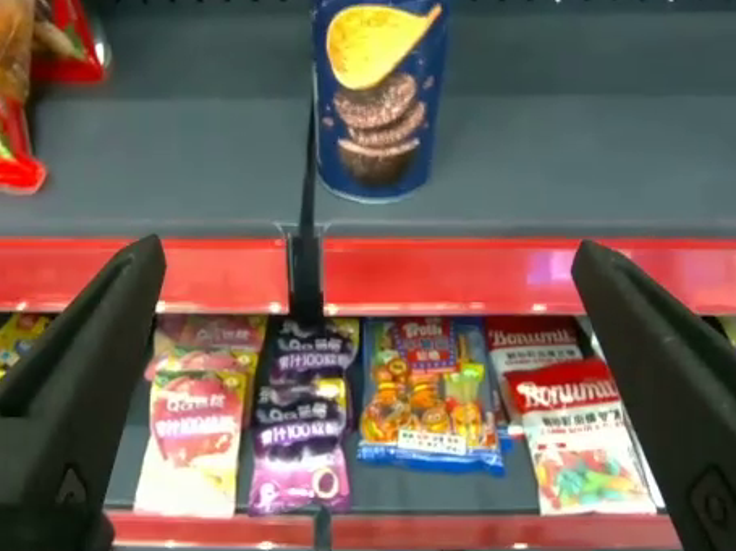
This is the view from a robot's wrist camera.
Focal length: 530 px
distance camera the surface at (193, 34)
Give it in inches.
~17 inches
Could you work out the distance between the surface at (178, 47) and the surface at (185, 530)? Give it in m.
~0.49 meters
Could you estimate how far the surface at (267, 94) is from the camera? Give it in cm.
~36 centimeters
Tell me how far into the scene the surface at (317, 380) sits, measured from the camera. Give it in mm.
~646 millimeters
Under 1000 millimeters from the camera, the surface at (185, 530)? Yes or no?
yes
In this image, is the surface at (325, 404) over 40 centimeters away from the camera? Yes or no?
yes
